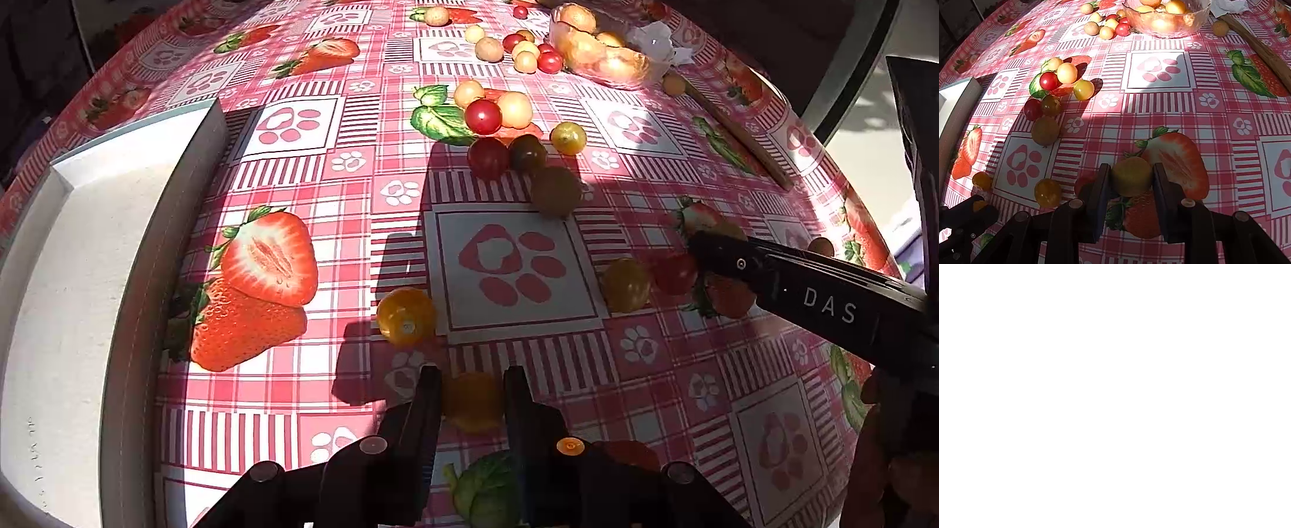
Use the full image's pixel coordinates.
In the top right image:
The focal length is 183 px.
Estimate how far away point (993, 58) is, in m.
0.303
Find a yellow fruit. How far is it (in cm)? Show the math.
Pixel: (1131, 175)
Edges: (1130, 156), (1134, 196)
Size in pixels = sqrt((1134 - 1130)^2 + (196 - 156)^2) = 40 px
Physical size: about 2.6 cm
Distance from the camera = focal length * physical size / size in pixels = 183 * 2.6 / 40 = 11.9 cm
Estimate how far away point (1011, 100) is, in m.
0.203
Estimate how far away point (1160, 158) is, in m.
0.135
